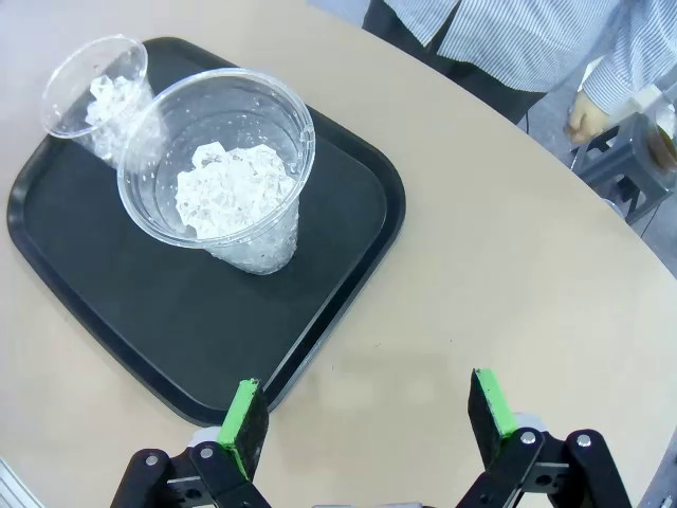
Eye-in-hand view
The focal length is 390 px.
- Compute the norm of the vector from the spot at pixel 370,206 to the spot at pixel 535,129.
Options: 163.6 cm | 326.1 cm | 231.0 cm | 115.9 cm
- 115.9 cm
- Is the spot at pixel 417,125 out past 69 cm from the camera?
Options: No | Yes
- No
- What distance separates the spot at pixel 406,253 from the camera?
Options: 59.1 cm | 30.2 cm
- 30.2 cm
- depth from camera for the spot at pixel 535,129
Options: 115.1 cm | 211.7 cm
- 115.1 cm
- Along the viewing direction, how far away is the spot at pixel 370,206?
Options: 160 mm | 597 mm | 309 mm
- 309 mm
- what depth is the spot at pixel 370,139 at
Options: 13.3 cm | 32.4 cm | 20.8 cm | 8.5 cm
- 32.4 cm
